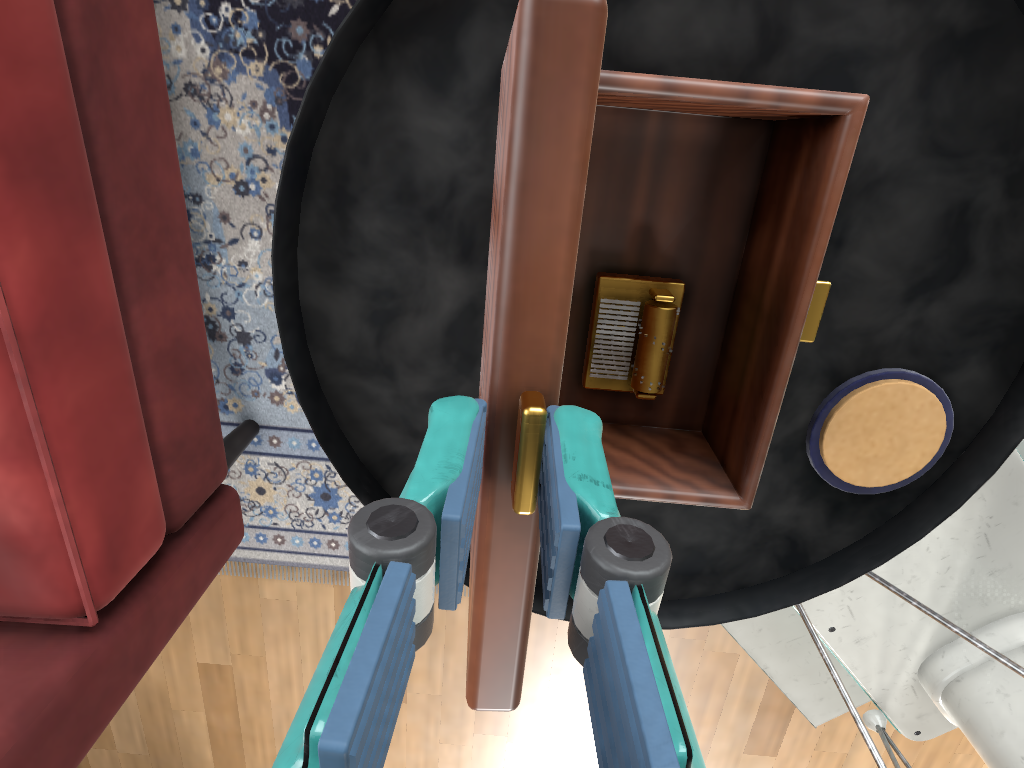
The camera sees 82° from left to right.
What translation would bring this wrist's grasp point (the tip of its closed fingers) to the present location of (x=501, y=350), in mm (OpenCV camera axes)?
(-2, -30, 5)

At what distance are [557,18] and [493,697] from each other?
0.606 feet

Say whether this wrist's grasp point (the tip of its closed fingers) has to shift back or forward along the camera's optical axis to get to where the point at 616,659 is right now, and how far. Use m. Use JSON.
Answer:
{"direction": "back", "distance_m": 0.052}

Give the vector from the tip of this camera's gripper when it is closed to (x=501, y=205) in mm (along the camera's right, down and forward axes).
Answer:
(-2, -64, 4)

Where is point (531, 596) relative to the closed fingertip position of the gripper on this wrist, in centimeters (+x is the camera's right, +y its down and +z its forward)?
(0.6, 4.0, 3.6)

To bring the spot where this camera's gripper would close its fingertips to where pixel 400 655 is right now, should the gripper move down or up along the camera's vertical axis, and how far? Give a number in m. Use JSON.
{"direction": "down", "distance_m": 0.020}

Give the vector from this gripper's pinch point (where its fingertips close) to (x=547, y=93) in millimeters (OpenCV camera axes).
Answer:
(7, -80, -16)

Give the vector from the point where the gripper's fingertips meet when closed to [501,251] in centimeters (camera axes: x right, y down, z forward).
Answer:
(-0.2, -5.2, -0.2)

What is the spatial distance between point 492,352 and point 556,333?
0.017 metres

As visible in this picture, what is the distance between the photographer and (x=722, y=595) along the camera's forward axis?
0.433 meters

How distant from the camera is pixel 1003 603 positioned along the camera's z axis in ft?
2.305

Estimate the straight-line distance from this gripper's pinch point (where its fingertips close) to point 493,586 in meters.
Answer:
0.049

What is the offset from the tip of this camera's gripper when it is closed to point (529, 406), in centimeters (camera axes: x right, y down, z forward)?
(0.4, -1.6, 0.0)

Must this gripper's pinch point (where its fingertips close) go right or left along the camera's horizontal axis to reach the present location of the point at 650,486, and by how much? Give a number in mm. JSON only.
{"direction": "right", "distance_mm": 74}

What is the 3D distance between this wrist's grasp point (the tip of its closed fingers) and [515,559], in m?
0.040

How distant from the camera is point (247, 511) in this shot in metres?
0.952

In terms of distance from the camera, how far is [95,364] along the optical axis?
1.512 feet

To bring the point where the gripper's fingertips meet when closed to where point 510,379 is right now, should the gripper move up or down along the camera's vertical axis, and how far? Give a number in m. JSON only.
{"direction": "up", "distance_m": 0.023}

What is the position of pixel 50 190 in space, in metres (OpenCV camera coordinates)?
(-0.322, -0.135, 0.408)

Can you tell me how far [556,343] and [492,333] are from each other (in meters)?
0.017
